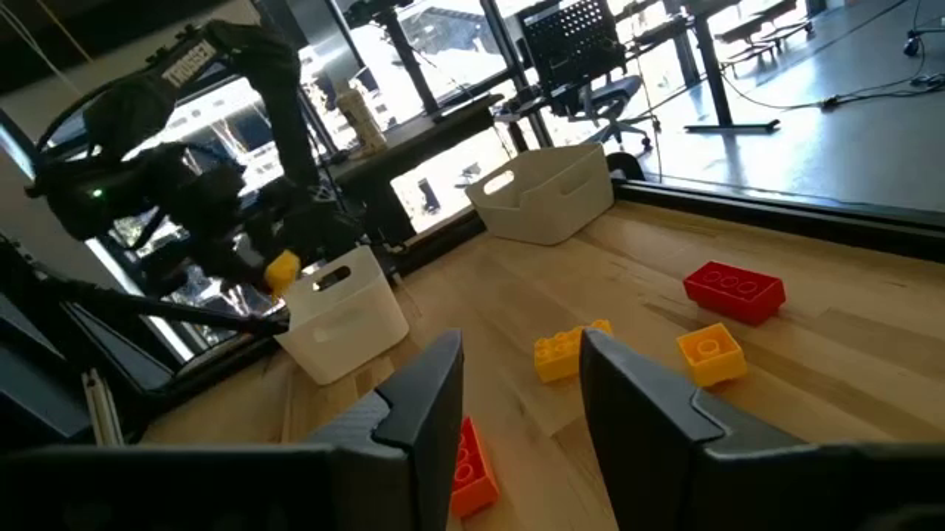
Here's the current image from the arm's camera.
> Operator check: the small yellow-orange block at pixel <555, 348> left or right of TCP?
right
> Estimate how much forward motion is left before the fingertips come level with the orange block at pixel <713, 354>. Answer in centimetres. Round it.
approximately 17 centimetres
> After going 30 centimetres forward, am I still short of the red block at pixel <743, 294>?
no
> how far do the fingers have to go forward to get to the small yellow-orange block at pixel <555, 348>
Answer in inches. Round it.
approximately 9 inches
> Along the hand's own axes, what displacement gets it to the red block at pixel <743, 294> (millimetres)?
right 174 millimetres / down 81 millimetres / forward 214 millimetres
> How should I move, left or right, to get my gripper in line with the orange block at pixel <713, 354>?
right
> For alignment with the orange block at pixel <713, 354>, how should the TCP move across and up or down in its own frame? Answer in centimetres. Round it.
right 14 centimetres / down 10 centimetres
